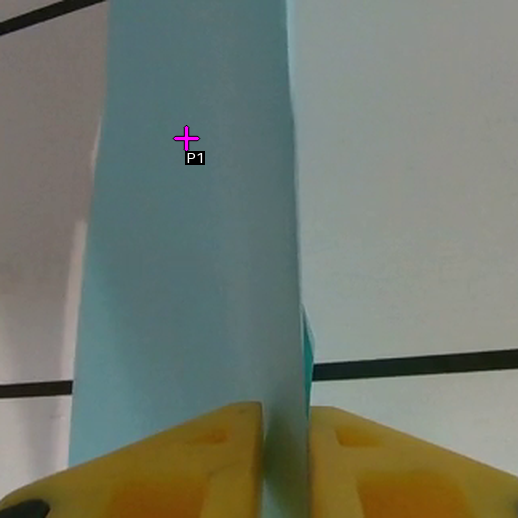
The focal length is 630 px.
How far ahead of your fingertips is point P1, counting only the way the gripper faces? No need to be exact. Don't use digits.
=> seven centimetres
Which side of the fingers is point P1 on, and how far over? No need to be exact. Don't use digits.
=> left two centimetres
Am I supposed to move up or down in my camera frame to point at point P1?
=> up
